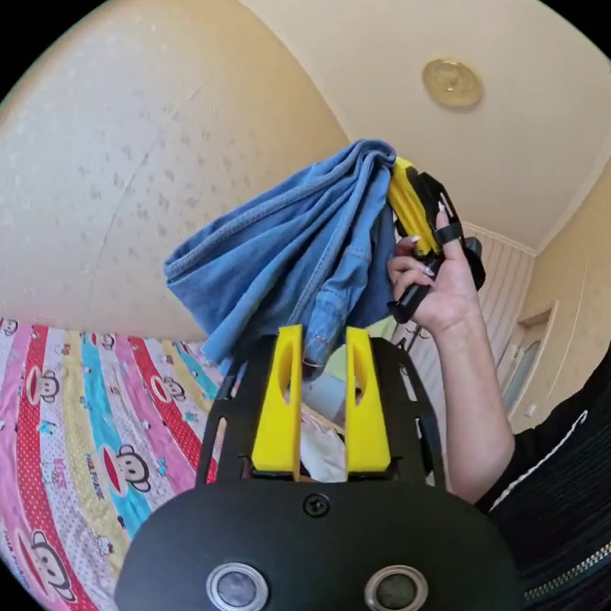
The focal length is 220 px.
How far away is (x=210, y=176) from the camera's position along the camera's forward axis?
3.869ft

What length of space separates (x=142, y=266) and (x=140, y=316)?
1.058 ft

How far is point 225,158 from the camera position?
3.876ft

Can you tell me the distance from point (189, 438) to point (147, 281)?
939mm

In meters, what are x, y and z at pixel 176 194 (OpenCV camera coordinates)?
(-0.744, -0.654, 1.092)

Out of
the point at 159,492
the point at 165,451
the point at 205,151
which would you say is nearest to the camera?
the point at 159,492

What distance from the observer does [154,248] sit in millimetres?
1138

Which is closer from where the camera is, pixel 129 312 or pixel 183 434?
pixel 183 434

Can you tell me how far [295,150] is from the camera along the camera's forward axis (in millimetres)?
1477

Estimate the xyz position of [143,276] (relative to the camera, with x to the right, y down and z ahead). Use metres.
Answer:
(-0.977, -0.200, 1.146)

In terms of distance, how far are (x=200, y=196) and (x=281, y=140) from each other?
69.9cm

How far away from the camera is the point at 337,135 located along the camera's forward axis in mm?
1656

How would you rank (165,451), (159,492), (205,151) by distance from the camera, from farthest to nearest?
(205,151) → (165,451) → (159,492)

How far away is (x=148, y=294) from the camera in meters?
1.212

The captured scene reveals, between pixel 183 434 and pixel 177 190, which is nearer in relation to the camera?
pixel 183 434

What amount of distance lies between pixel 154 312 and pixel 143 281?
22.8 centimetres

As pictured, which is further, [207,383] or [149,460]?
[207,383]

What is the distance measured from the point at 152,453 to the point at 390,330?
2.082 m

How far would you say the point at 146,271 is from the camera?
1.150m

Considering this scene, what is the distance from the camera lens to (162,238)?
114.9cm

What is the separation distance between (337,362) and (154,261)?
6.013 ft

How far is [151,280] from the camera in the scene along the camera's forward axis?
1198 millimetres

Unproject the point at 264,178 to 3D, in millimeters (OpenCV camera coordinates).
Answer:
(-298, -897, 1436)
